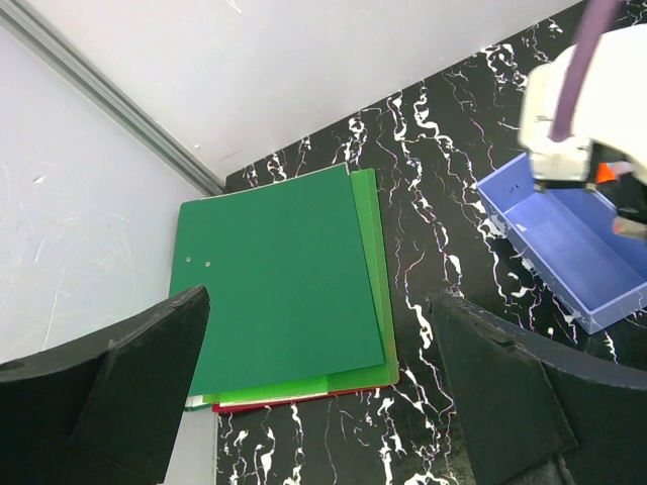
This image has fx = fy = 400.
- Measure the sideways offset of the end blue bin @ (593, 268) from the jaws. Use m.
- right 0.269m
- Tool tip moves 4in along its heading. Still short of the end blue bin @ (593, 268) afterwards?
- yep
